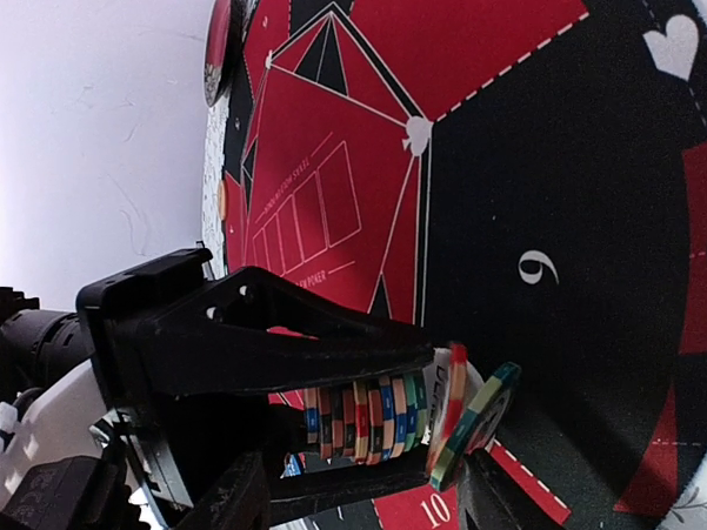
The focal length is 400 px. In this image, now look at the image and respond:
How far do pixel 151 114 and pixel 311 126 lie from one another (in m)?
0.486

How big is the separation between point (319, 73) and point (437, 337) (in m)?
0.156

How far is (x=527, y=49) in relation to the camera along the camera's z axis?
3.66 inches

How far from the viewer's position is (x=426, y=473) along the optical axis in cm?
11.1

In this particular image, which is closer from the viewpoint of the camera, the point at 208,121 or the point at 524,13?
the point at 524,13

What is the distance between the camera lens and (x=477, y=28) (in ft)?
0.351

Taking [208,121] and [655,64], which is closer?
[655,64]

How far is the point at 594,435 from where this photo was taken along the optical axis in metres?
0.085

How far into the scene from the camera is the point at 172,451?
0.339 feet

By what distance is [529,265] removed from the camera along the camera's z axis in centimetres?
10.3

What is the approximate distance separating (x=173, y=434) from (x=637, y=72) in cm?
15.5

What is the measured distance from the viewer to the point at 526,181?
101 mm

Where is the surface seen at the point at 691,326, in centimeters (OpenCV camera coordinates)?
(7.1, 1.3, 6.3)

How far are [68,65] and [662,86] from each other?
0.690 m

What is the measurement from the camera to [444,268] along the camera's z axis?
0.134 meters

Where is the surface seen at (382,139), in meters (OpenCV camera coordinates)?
(0.012, -0.052, 0.159)

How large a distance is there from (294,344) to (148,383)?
0.043 m

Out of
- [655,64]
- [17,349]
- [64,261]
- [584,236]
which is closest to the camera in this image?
[655,64]

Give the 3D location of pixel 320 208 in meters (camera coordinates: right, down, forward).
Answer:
(-0.018, -0.031, 0.216)

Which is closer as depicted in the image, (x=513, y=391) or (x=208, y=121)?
(x=513, y=391)

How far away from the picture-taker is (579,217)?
0.088 meters

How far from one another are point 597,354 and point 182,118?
0.665 meters

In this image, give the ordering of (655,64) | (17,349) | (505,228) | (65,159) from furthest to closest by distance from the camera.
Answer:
(65,159), (17,349), (505,228), (655,64)
